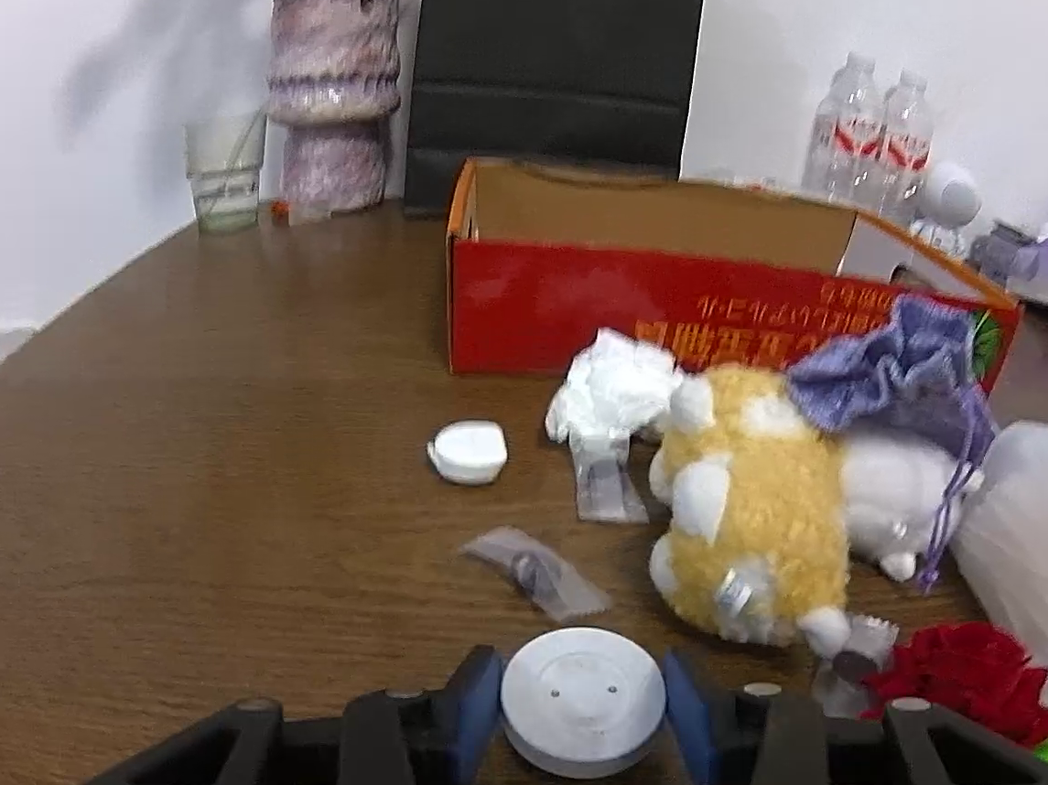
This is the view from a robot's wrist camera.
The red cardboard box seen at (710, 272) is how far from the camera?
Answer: About 31.2 cm.
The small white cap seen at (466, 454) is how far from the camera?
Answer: About 25.6 cm.
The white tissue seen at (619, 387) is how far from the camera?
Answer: About 28.0 cm.
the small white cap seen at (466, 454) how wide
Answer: About 3.1 cm.
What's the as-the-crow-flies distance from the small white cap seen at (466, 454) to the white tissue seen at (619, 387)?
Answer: About 7.0 cm.
